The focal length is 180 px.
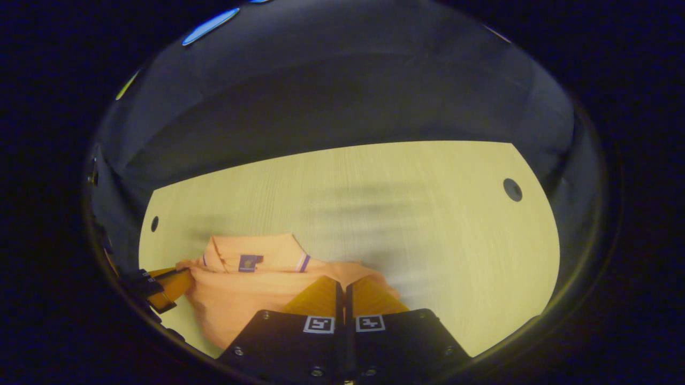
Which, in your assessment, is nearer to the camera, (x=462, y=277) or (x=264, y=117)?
(x=462, y=277)

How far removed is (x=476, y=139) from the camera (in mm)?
319

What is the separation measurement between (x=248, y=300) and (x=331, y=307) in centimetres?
18.3

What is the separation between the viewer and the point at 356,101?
24.0 centimetres

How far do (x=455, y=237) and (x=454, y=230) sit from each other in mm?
13

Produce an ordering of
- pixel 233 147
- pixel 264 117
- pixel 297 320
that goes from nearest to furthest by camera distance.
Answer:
1. pixel 297 320
2. pixel 264 117
3. pixel 233 147

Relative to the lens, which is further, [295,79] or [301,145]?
[301,145]

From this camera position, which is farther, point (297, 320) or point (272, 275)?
point (272, 275)

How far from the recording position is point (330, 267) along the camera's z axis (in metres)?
0.203

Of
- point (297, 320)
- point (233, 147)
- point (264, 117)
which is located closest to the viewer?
point (297, 320)

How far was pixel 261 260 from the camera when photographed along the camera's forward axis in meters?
0.212

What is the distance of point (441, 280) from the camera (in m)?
0.174

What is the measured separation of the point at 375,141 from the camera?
329mm

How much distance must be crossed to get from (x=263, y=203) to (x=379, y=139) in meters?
0.262

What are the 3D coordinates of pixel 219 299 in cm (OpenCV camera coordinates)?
(-19.5, 18.4, 16.7)

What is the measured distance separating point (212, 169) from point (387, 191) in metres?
0.405

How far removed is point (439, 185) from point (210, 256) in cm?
42.3

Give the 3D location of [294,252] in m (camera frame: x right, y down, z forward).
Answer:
(-0.068, 0.087, 0.219)

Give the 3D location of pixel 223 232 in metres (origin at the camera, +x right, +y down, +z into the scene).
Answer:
(-0.217, 0.073, 0.248)

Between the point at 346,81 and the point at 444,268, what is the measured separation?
1.102 feet

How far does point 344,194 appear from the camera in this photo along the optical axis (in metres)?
0.276

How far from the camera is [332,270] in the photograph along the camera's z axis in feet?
0.649

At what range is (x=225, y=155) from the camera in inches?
11.75
